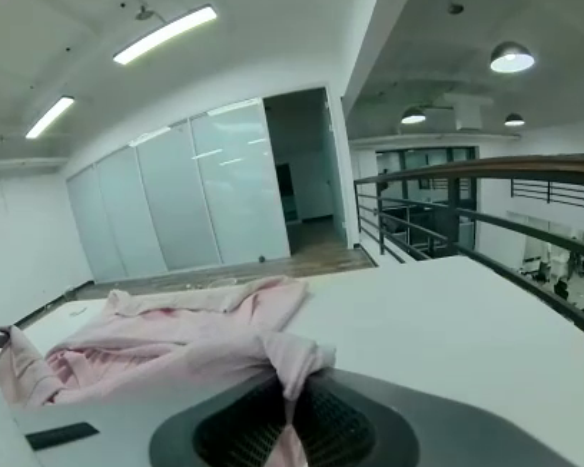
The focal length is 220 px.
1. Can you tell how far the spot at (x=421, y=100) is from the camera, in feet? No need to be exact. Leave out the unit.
15
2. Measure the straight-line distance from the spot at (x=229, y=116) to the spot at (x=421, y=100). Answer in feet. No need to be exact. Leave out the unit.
15
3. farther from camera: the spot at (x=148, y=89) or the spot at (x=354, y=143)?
spot at (x=354, y=143)
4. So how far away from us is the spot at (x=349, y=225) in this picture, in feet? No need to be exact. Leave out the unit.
10
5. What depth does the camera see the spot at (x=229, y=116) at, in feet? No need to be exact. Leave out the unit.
10
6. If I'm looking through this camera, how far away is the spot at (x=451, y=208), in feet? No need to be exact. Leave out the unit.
3
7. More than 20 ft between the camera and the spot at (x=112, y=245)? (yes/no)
No.
